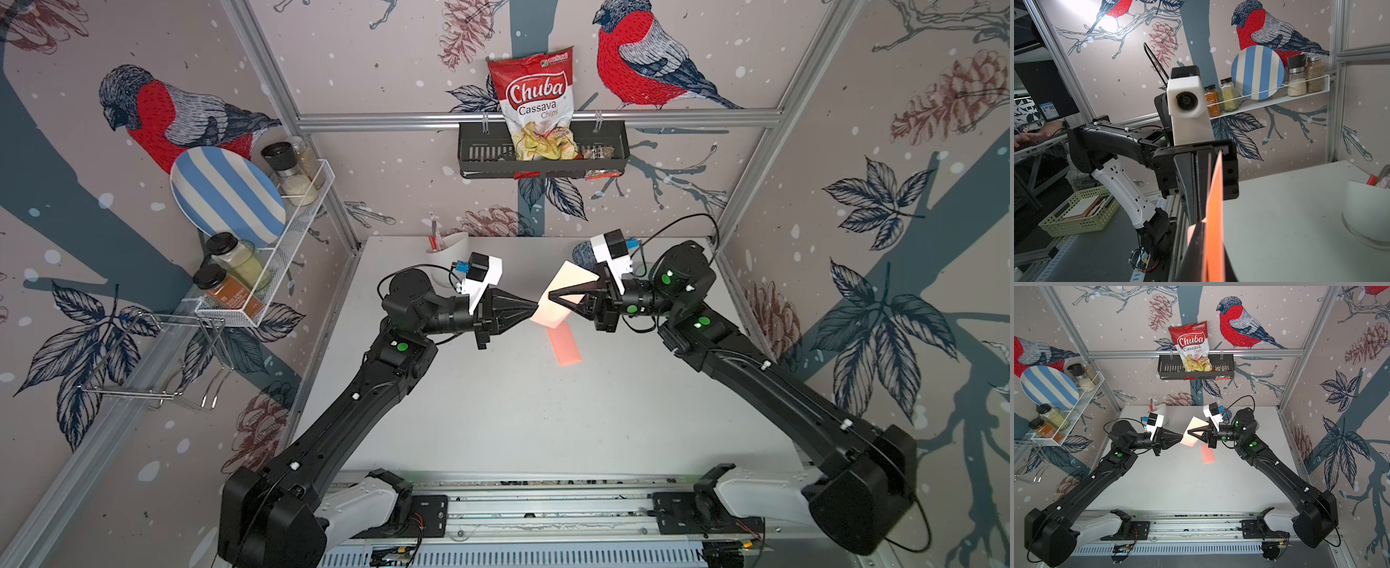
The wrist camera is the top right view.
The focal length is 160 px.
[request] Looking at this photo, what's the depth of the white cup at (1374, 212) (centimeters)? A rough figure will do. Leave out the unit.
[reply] 36
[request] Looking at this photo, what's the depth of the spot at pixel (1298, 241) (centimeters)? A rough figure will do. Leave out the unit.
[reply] 45
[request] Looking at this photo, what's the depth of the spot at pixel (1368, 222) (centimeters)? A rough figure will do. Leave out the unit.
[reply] 38
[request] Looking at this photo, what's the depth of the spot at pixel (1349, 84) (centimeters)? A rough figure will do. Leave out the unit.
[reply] 60
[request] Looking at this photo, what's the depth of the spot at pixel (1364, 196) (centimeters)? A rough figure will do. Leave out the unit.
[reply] 36
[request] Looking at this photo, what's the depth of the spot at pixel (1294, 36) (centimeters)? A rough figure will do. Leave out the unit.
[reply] 59
